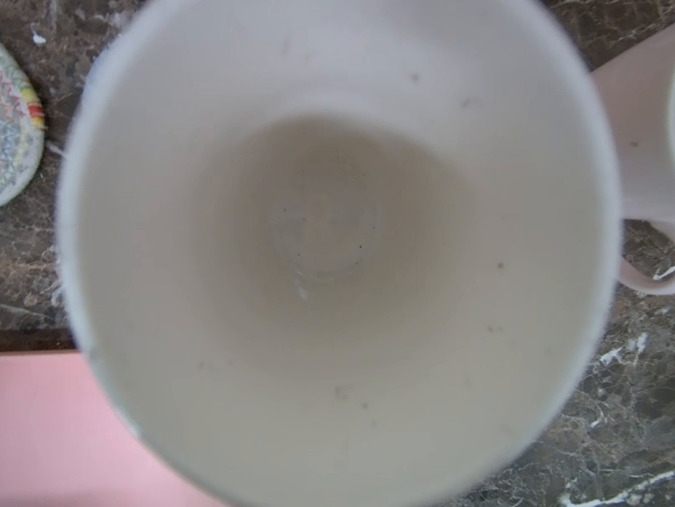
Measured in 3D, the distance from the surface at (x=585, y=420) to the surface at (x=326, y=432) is 30 centimeters.
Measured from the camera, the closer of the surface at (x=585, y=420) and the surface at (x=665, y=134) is the surface at (x=665, y=134).
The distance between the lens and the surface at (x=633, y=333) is 24 centimeters.
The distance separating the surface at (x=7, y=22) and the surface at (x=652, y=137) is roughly 35 centimeters.
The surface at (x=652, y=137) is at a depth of 11 centimeters.
